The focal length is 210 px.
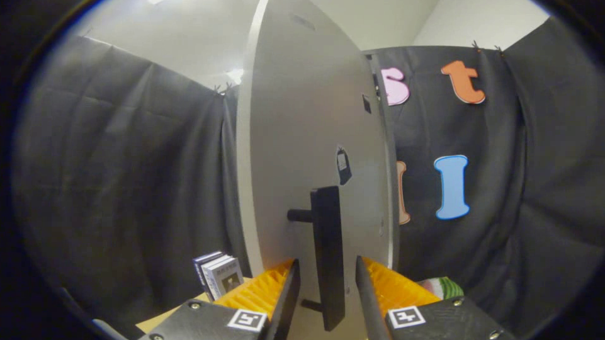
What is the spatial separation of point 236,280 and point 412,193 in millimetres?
822

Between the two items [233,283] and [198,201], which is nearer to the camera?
[233,283]

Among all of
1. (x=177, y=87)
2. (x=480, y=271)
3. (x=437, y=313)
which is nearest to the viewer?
(x=437, y=313)

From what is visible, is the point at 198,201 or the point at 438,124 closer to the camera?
the point at 438,124

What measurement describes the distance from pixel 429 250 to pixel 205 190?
3.677 ft

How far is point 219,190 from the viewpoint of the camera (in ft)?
3.48

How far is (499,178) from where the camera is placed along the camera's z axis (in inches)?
21.38

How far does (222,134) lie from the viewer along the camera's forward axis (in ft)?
3.75

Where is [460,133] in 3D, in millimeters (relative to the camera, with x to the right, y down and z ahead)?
(616, -180, 631)

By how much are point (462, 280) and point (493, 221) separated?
1.154 ft

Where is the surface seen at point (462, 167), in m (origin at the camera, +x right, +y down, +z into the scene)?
(0.620, -0.022, 0.632)

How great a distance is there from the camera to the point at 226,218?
1.05 meters

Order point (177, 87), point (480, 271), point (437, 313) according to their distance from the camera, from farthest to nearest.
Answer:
point (177, 87)
point (480, 271)
point (437, 313)

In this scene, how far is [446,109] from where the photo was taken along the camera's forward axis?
653 mm

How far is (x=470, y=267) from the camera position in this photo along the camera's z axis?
1.916 feet

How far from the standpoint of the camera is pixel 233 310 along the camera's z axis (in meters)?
0.07

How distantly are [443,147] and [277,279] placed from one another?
0.81 meters

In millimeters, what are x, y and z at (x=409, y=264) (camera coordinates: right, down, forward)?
(459, 476, 729)

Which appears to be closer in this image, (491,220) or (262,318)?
(262,318)

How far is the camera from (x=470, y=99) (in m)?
0.59

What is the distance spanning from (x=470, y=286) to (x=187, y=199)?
1.47m

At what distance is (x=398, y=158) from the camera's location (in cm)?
76.0

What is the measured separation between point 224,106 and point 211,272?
42.07 inches
